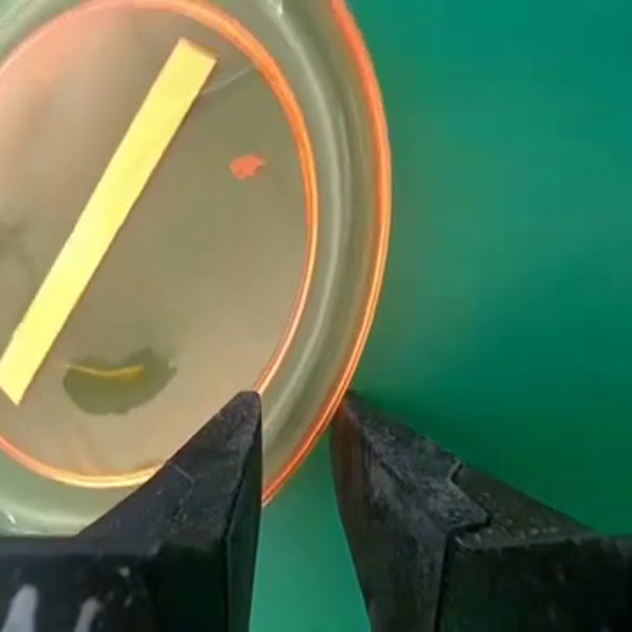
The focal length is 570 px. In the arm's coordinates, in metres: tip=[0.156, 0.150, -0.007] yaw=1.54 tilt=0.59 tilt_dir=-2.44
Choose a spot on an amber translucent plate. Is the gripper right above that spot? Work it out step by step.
Amber translucent plate: pixel (116, 264)
Spot straight below the gripper: (310, 419)
Error right in the image ≈ -0.048 m
Error up in the image ≈ 0.035 m
Image right, in the arm's axes = (cos(yaw), sin(yaw)) = (cos(1.54), sin(1.54)) = (0.031, 1.000)
Image up, in the arm's axes = (-sin(yaw), cos(yaw)) = (-1.000, 0.031)
Move = error right · image right + error up · image up = -0.048 · (0.031, 1.000) + 0.035 · (-1.000, 0.031) = (-0.036, -0.047) m
New position = tip + move = (0.156, 0.150) + (-0.036, -0.047) = (0.120, 0.103) m
Distance to move = √((-0.036)² + (-0.047)²) = 0.059 m
Lined up (within 0.02 m)? 0.059 ≥ 0.02, so no
